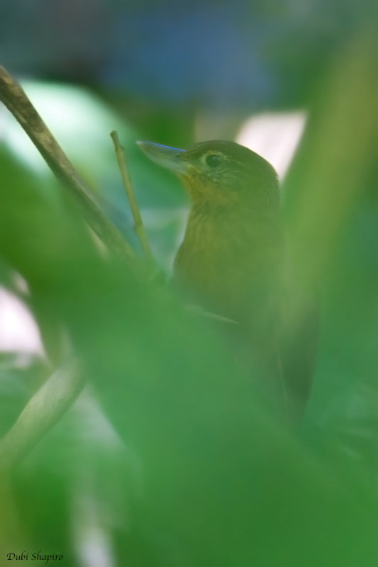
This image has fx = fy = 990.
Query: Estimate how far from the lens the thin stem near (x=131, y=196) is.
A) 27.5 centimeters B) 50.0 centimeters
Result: A) 27.5 centimeters
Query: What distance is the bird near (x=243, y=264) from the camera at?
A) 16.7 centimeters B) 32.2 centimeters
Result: B) 32.2 centimeters
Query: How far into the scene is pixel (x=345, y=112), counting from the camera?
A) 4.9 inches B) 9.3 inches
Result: B) 9.3 inches
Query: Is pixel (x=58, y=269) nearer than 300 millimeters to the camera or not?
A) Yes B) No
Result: A) Yes
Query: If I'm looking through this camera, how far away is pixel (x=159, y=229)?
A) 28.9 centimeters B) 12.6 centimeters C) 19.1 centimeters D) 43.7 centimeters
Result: A) 28.9 centimeters
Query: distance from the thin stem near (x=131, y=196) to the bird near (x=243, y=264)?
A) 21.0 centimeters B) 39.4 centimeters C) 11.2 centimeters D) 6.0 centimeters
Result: D) 6.0 centimeters
